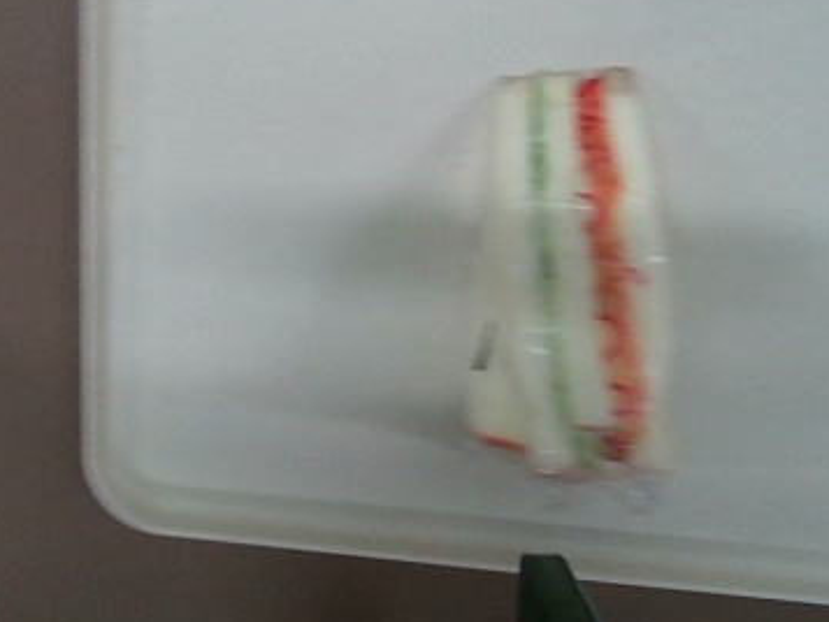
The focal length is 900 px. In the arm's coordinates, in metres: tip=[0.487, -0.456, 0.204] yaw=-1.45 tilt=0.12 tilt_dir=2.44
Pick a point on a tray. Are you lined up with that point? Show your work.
Tray: pixel (303, 33)
Spot straight below the gripper: (336, 285)
Offset right in the picture ≈ -0.012 m
Offset up in the picture ≈ 0.096 m
Picture right, in the arm's axes = (cos(yaw), sin(yaw)) = (cos(-1.45), sin(-1.45)) = (0.121, -0.993)
Picture up, in the arm's axes = (-sin(yaw), cos(yaw)) = (0.993, 0.121)
Move = offset right × picture right + offset up × picture up = -0.012 × (0.121, -0.993) + 0.096 × (0.993, 0.121) = (0.094, 0.024) m
New position = tip + move = (0.487, -0.456) + (0.094, 0.024) = (0.581, -0.432) m
Length of the move = √(0.094² + 0.024²) = 0.097 m
Lined up (within 0.02 m)? 0.097 ≥ 0.02, so no
